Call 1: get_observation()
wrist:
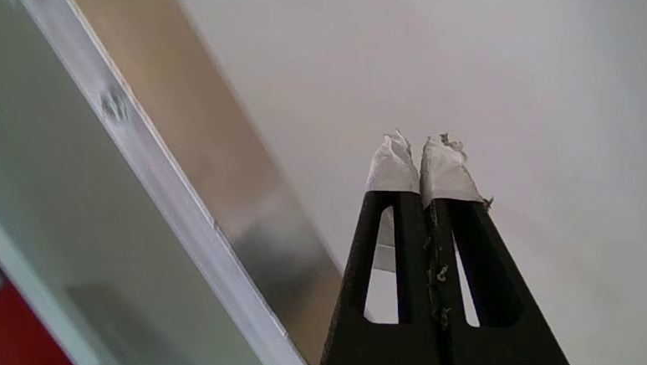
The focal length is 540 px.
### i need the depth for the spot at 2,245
Roughly 59.9 cm from the viewpoint.

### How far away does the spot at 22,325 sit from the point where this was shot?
Its depth is about 74.4 cm.

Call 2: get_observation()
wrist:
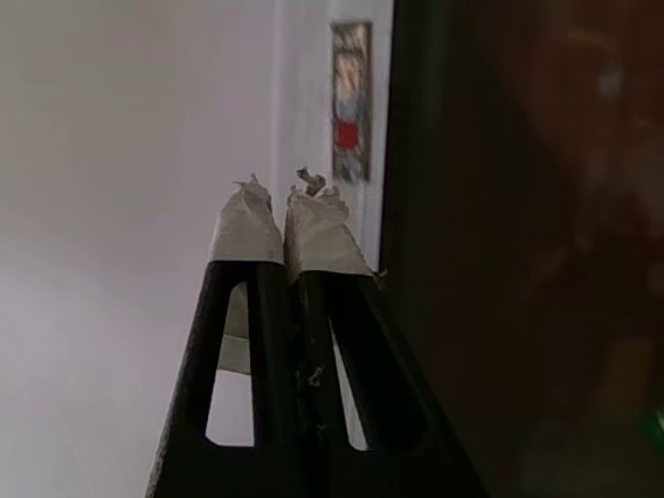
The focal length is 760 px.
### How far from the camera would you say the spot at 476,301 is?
I'd say 55.9 cm.

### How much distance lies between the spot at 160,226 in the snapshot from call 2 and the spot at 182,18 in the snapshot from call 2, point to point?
It's about 21.6 cm.

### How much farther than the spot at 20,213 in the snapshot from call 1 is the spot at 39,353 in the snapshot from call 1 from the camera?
Just about 18.3 cm.

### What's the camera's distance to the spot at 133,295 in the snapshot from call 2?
The camera is 83.3 cm from the spot at 133,295 in the snapshot from call 2.

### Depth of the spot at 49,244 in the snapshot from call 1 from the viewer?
Roughly 56.2 cm from the viewpoint.

